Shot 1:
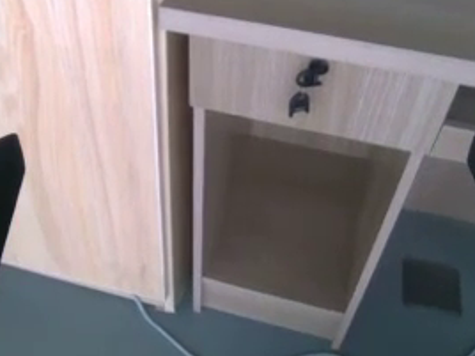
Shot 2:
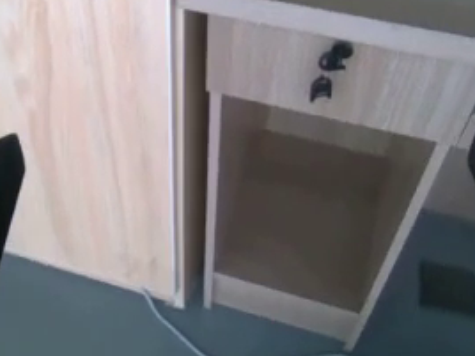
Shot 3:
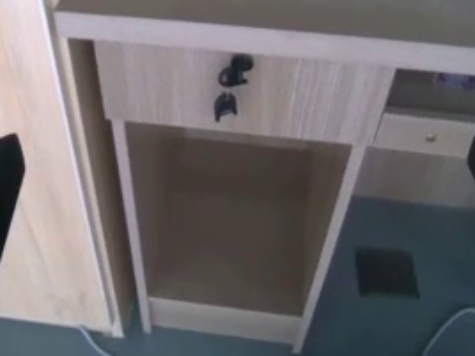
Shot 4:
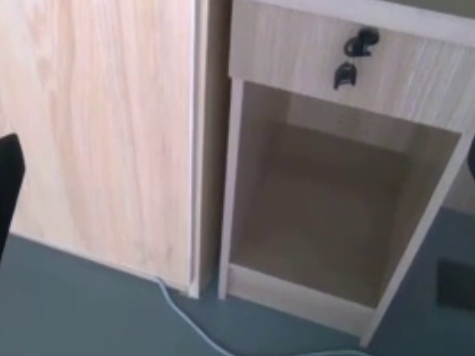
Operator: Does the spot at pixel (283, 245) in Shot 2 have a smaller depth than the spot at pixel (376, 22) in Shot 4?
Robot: No.
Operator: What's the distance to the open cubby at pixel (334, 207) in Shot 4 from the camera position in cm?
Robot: 110.7 centimeters.
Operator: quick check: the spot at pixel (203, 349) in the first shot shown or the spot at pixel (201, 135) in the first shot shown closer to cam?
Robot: The spot at pixel (201, 135) in the first shot shown.
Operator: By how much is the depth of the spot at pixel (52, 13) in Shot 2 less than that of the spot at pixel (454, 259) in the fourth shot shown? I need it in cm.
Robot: 53.8 centimeters.
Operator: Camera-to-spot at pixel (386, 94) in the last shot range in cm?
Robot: 65.7 centimeters.
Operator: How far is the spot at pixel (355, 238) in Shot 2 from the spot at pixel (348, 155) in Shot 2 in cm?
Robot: 19.4 centimeters.
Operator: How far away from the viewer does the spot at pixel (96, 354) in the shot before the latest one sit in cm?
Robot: 100.7 centimeters.
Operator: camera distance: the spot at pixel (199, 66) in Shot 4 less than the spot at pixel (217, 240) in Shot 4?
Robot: Yes.
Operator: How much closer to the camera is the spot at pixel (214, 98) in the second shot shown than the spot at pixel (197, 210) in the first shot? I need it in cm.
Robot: 17.5 centimeters.
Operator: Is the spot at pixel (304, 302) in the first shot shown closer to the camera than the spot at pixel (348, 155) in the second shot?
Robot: Yes.
